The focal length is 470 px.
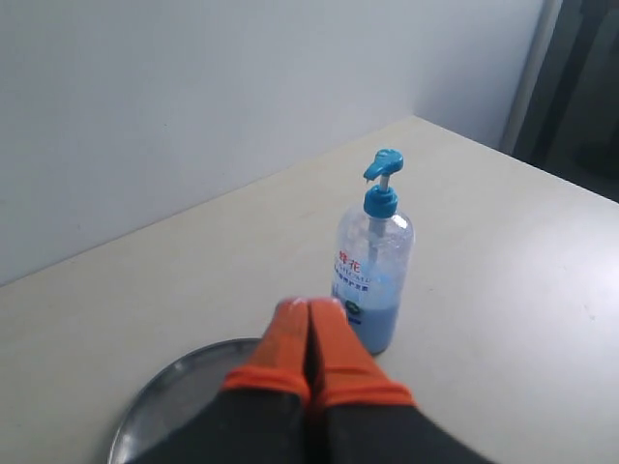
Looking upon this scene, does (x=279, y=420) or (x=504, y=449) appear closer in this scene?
(x=279, y=420)

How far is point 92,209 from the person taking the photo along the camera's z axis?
2.297 ft

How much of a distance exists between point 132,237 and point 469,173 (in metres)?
0.628

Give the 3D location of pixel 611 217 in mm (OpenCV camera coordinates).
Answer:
(526, 11, 833)

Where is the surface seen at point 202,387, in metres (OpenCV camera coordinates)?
(-0.119, 0.200, 0.542)

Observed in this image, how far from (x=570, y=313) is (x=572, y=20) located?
1.483m

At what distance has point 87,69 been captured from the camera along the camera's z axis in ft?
1.975

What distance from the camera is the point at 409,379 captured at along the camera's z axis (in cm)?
56.1

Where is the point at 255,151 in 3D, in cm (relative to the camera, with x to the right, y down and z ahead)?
(-9.4, -10.7, 85.8)

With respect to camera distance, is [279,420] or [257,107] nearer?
[279,420]

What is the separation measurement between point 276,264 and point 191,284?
125 mm

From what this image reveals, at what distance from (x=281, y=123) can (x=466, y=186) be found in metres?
0.365

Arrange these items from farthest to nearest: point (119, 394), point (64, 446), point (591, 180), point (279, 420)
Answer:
point (591, 180) → point (119, 394) → point (64, 446) → point (279, 420)

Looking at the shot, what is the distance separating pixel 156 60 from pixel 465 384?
22.52 inches

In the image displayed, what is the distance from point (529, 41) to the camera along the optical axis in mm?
1349

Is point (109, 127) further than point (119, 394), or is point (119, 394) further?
point (109, 127)

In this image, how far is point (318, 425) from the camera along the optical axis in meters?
0.093

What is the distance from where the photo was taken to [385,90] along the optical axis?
1024mm

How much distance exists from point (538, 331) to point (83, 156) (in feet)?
2.123

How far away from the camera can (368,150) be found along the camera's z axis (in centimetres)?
99.5

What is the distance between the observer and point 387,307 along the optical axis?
54.1 centimetres

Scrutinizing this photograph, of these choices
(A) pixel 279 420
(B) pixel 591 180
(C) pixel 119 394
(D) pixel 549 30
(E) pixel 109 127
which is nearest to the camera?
(A) pixel 279 420

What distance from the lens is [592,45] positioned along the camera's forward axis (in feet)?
6.030
